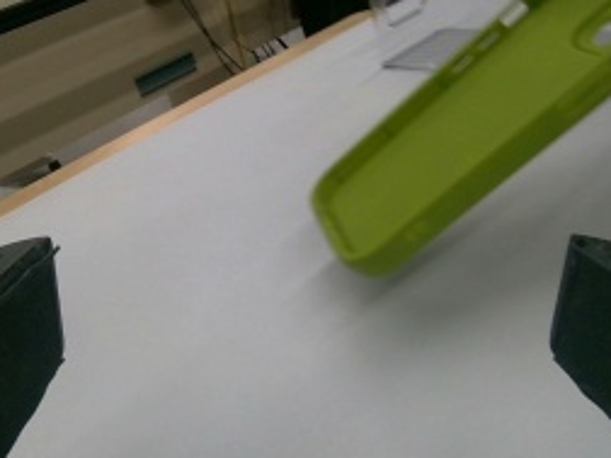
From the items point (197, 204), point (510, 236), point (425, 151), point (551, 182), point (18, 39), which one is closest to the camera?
point (425, 151)

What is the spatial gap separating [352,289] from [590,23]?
141 mm

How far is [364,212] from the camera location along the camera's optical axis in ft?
0.77

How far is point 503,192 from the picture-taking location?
281 millimetres

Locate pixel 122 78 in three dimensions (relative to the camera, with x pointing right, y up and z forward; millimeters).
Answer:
(-533, 438, 1479)

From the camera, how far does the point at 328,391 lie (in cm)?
20.0

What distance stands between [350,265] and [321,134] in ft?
0.66

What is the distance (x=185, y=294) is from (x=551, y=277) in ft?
0.55

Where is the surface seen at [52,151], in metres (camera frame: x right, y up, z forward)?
(-0.712, 0.219, 1.407)

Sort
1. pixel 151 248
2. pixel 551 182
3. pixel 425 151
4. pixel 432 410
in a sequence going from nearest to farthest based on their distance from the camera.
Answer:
pixel 432 410 → pixel 425 151 → pixel 551 182 → pixel 151 248

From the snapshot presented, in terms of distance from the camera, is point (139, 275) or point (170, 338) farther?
point (139, 275)

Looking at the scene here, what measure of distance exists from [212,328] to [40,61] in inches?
52.64

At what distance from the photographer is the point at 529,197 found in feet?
0.90

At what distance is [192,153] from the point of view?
0.41 metres

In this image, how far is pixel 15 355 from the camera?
0.07 m

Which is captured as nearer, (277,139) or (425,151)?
(425,151)

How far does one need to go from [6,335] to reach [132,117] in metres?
1.60

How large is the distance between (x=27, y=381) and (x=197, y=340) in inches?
6.44

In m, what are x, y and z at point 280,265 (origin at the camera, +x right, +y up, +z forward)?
(-0.014, -0.019, 0.271)

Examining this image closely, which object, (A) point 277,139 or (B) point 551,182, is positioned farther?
(A) point 277,139

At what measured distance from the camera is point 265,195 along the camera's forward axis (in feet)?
1.10

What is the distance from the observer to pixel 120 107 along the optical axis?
1506mm

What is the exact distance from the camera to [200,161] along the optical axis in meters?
0.40
